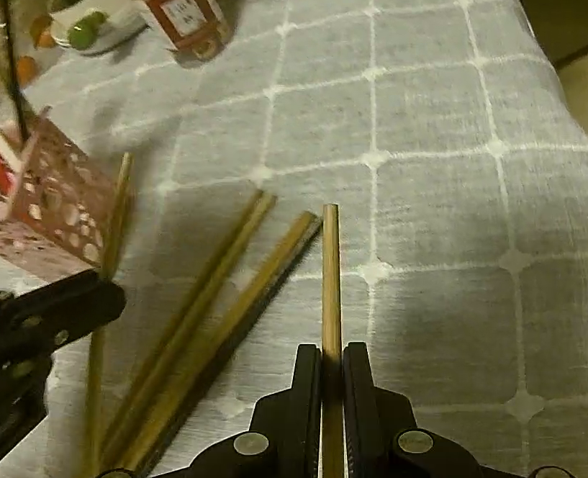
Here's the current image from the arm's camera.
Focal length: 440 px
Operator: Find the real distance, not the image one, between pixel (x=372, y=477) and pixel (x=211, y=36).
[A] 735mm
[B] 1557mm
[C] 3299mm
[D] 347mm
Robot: [D]
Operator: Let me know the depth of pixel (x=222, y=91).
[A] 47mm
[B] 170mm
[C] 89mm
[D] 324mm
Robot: [D]
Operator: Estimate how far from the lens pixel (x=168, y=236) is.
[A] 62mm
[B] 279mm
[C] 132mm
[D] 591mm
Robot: [B]
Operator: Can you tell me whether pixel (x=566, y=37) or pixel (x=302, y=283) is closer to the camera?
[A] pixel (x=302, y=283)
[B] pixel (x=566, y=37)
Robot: [A]
